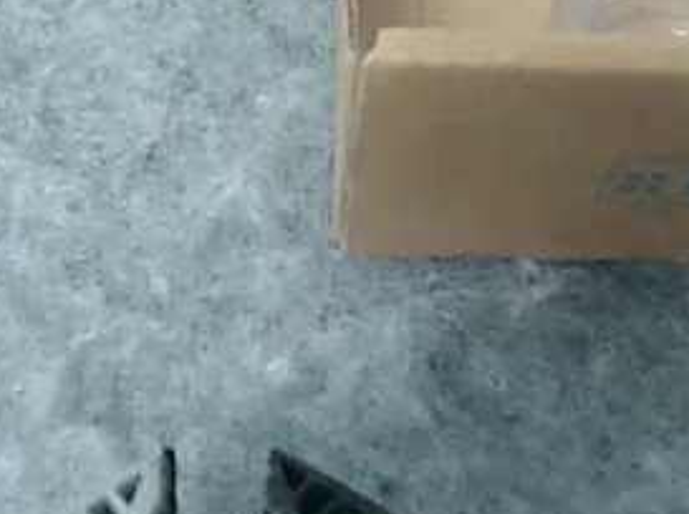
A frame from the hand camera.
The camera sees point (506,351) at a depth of 17.5 centimetres.
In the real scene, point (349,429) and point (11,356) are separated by 5.4 centimetres, point to point.
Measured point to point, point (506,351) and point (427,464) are 2.2 centimetres apart.
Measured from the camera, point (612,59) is 13.1 centimetres away.
